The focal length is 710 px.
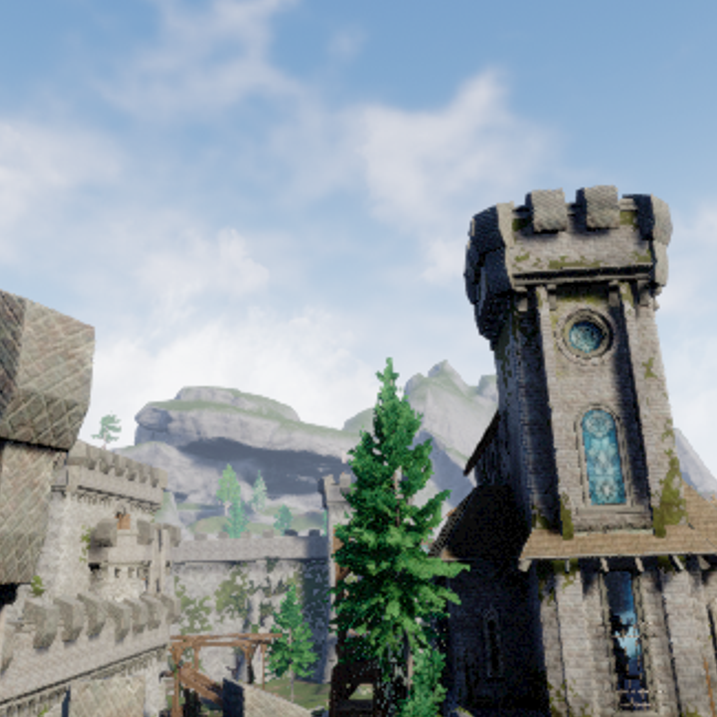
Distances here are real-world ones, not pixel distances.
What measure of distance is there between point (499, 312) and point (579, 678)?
14.8m

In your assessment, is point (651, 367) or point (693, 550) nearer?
point (693, 550)

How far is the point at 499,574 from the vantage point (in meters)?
29.6

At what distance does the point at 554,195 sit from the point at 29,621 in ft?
104

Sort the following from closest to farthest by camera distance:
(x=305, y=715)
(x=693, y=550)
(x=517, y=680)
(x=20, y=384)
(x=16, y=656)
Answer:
(x=20, y=384) → (x=305, y=715) → (x=693, y=550) → (x=517, y=680) → (x=16, y=656)

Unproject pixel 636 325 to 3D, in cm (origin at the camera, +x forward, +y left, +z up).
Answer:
(2844, -1117, 135)

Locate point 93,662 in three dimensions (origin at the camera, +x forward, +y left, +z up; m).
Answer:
(41.22, 15.36, -17.65)

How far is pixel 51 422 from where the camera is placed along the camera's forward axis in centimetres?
949

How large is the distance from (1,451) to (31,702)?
107ft

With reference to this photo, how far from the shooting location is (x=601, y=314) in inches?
1144

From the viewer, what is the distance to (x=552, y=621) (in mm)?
26177

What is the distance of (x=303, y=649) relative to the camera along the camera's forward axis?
67483 mm

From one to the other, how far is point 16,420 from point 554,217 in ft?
81.8

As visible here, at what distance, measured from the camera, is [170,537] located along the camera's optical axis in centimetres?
6737

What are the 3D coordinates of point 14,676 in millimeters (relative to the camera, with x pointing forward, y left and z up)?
(33057, 16033, -14779)

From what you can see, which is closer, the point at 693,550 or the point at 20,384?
the point at 20,384

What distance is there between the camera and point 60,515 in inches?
2189

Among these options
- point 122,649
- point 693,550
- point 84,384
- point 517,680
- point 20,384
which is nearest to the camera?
point 20,384

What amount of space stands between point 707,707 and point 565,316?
14.9 meters

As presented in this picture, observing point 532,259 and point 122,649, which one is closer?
point 532,259

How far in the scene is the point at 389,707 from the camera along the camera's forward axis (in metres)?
30.7

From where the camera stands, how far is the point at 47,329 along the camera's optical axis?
942cm

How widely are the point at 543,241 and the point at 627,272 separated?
11.8 ft
